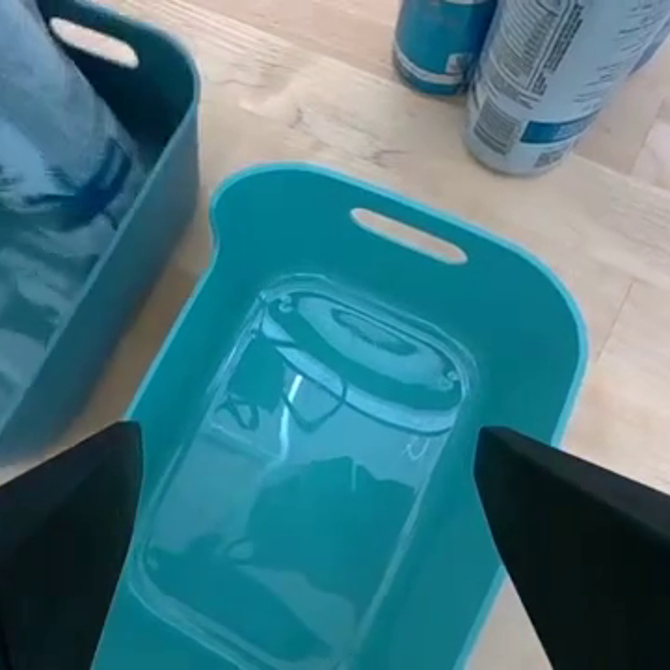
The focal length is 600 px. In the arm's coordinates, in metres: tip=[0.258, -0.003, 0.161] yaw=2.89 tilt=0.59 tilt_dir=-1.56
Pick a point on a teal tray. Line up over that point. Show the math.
Teal tray: pixel (358, 347)
Where the gripper would land: (344, 457)
Gap right in the picture ≈ 0.009 m
Gap up in the picture ≈ 0.051 m
Picture right, in the arm's axes = (cos(yaw), sin(yaw)) = (cos(2.89), sin(2.89)) = (-0.969, 0.249)
Picture up, in the arm's axes = (-sin(yaw), cos(yaw)) = (-0.249, -0.969)
Move = gap right * picture right + gap up * picture up = 0.009 * (-0.969, 0.249) + 0.051 * (-0.249, -0.969) = (-0.021, -0.047) m
New position = tip + move = (0.258, -0.003) + (-0.021, -0.047) = (0.237, -0.050) m
Length of the move = sqrt((-0.021)^2 + (-0.047)^2) = 0.051 m
Lined up before the move (within 0.02 m)? 0.051 >= 0.02, so no
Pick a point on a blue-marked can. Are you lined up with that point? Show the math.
Blue-marked can: pixel (442, 28)
Where the gripper would land: (344, 457)
Gap right in the picture ≈ 0.050 m
Gap up in the picture ≈ 0.185 m
Picture right, in the arm's axes = (cos(yaw), sin(yaw)) = (cos(2.89), sin(2.89)) = (-0.969, 0.249)
Picture up, in the arm's axes = (-sin(yaw), cos(yaw)) = (-0.249, -0.969)
Move = gap right * picture right + gap up * picture up = 0.050 * (-0.969, 0.249) + 0.185 * (-0.249, -0.969) = (-0.095, -0.167) m
New position = tip + move = (0.258, -0.003) + (-0.095, -0.167) = (0.163, -0.170) m
Length of the move = sqrt((-0.095)^2 + (-0.167)^2) = 0.192 m
Lined up (within 0.02 m)? 0.192 >= 0.02, so no
